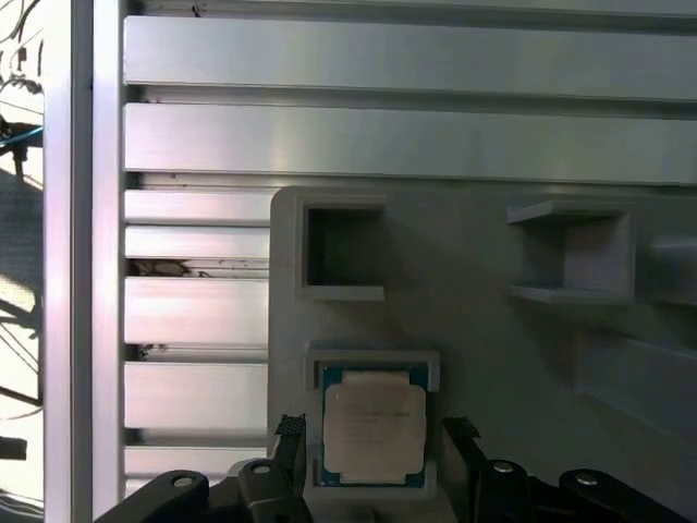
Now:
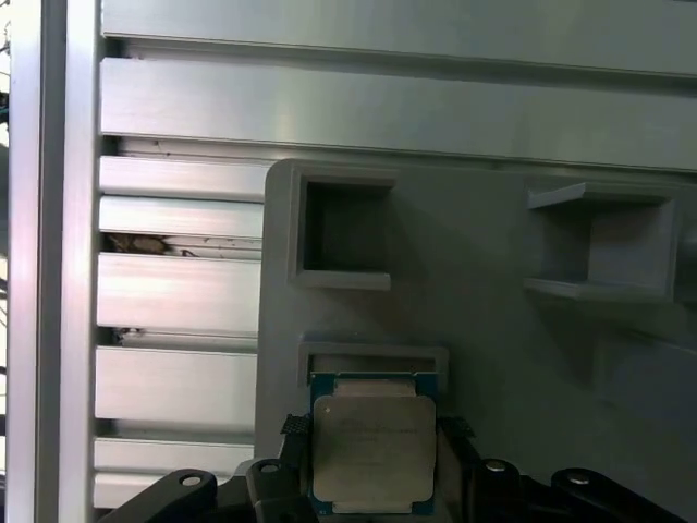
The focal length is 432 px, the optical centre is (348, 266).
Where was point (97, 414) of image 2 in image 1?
[126, 424]
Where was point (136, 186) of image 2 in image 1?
[156, 216]
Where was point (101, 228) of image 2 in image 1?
[127, 255]
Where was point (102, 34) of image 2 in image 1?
[125, 82]
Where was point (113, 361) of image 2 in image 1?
[139, 375]
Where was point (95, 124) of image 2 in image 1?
[119, 162]
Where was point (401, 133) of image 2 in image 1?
[391, 160]
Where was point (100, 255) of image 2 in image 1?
[127, 279]
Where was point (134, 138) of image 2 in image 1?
[154, 173]
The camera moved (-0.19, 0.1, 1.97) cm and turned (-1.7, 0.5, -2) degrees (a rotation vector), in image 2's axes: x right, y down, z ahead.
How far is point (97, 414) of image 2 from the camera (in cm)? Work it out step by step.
In image 1: (126, 424)
Lens distortion: small
Corrected for the turn = (126, 424) rotated by (1.7, -0.5, 2) degrees = (118, 402)
Shift in x = 118 - 97 = 21 px
Pixels from centre = 118 - 348 = -230 px
Depth = (focal length * move right - pixels from centre * move ahead) / shift = (432 * (-0.19) - (-230) * 1.97) / 21 = (-82.08 - (-453.1)) / 21 = 371.02 / 21 = 17.7 cm
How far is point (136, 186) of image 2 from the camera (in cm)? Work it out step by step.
In image 1: (156, 216)
Lens distortion: small
Corrected for the turn = (156, 216) rotated by (1.7, -0.5, 2) degrees = (153, 196)
Shift in x = 153 - 136 = 17 px
Pixels from centre = 153 - 348 = -195 px
Depth = (focal length * move right - pixels from centre * move ahead) / shift = (432 * (-0.19) - (-195) * 1.97) / 17 = (-82.08 - (-384.15)) / 17 = 302.07 / 17 = 17.8 cm
